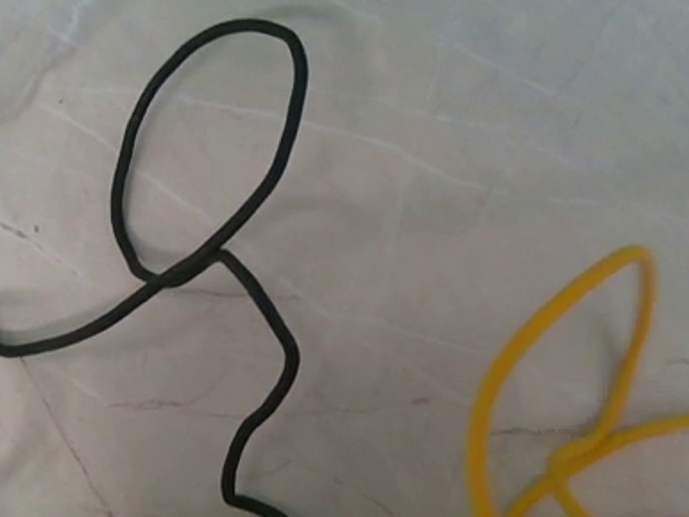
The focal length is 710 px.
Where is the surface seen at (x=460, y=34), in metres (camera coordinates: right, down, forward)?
(0.017, -0.034, 0.109)

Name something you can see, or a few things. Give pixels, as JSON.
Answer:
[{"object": "yellow cable", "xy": [480, 412]}, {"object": "black cable", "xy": [215, 256]}]

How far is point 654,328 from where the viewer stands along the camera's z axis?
98 millimetres

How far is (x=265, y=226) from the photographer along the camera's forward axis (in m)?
0.11

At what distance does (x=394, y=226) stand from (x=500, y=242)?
0.01 m

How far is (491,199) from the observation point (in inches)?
4.09

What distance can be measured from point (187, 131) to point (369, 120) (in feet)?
0.09

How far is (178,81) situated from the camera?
0.367 ft

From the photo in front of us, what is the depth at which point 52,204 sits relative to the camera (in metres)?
0.11

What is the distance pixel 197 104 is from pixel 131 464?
2.20 inches

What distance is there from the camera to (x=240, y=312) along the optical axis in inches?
4.08

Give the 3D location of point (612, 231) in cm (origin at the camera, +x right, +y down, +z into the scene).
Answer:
(3.8, -0.4, 10.1)

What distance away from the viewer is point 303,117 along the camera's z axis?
0.357 feet

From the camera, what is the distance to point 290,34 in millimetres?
112

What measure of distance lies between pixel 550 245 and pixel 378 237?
2.4cm
